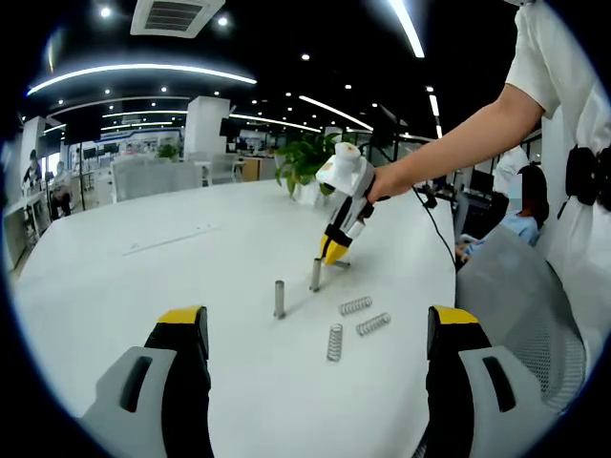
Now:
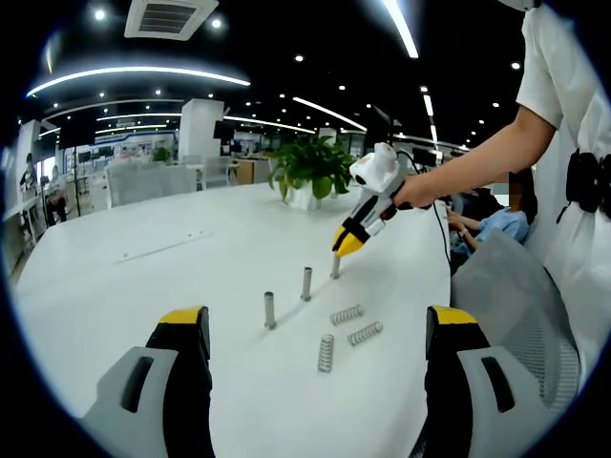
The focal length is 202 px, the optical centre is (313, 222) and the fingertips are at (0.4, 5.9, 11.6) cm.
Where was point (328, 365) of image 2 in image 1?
[337, 354]
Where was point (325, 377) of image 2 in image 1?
[333, 366]
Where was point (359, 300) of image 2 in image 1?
[367, 291]
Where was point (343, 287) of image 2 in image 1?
[351, 279]
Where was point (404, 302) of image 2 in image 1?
[409, 297]
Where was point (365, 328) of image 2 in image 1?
[373, 319]
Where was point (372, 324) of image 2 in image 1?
[380, 315]
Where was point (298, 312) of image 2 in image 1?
[307, 302]
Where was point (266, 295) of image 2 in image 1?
[277, 283]
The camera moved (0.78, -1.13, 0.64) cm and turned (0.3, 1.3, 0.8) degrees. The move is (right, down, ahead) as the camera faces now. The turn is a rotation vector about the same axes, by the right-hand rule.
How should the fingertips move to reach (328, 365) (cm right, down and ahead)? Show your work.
Same point in image 1: (337, 354)
Lens distortion: too large to triangulate
Depth ≈ 19.5 cm
Right of the camera ≈ 1.7 cm
Down from the camera ≈ 16.8 cm
From the fingertips = (right, down, depth) - fingertips = (1.7, 16.8, 19.5) - (0.4, 5.9, 11.6) = (1.3, 10.9, 7.9) cm
Would the fingertips close on that exact spot? no
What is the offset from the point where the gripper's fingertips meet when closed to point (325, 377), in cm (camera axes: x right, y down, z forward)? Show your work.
Same point in image 1: (333, 366)
Lens distortion: too large to triangulate
Depth ≈ 17.8 cm
Right of the camera ≈ 1.3 cm
Down from the camera ≈ 17.4 cm
From the fingertips = (right, down, depth) - fingertips = (1.3, 17.4, 17.8) - (0.4, 5.9, 11.6) = (0.9, 11.5, 6.2) cm
Would the fingertips close on that exact spot? no
